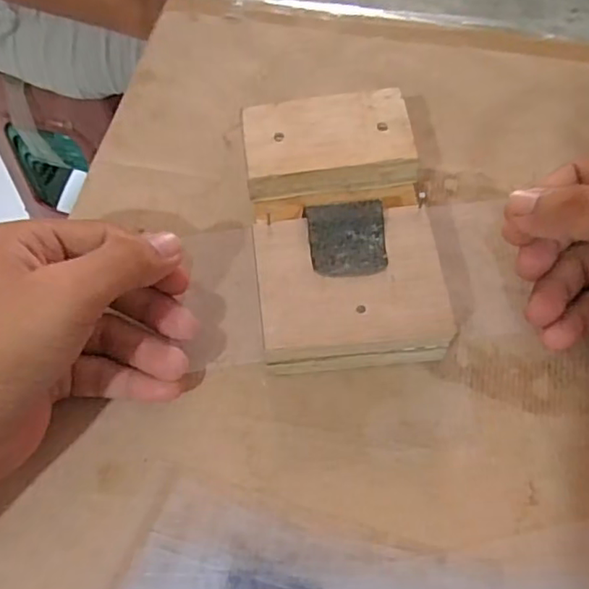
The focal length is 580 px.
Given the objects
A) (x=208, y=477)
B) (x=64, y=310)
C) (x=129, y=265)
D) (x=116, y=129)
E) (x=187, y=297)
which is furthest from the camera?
(x=116, y=129)

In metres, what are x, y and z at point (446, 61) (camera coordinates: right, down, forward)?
(0.088, -0.136, 0.341)

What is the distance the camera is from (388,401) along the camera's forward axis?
0.26 meters

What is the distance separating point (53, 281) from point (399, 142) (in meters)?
0.17

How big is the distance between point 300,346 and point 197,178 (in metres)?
0.13

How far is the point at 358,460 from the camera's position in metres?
0.25

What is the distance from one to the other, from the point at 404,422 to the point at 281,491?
0.06 metres

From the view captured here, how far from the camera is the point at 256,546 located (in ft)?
0.76

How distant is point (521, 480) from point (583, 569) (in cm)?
3.8

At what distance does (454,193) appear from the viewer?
302 mm

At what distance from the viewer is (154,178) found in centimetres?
31.4

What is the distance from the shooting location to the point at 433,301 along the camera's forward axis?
0.24 m

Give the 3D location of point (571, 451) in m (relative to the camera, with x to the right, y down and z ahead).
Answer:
(0.116, 0.065, 0.244)

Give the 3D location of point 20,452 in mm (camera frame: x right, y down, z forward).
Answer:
(-103, 59, 220)

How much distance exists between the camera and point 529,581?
0.726ft

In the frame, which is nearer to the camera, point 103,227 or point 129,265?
point 129,265

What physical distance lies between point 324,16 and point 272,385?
23.9 centimetres

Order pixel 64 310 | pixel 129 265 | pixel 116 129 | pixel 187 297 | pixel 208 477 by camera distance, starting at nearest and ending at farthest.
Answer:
1. pixel 64 310
2. pixel 129 265
3. pixel 208 477
4. pixel 187 297
5. pixel 116 129

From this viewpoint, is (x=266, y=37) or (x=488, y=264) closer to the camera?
(x=488, y=264)

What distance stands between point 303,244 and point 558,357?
0.408ft

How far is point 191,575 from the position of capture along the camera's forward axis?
22.6 centimetres

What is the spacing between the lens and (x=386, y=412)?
0.837 ft

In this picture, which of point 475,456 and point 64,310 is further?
point 475,456
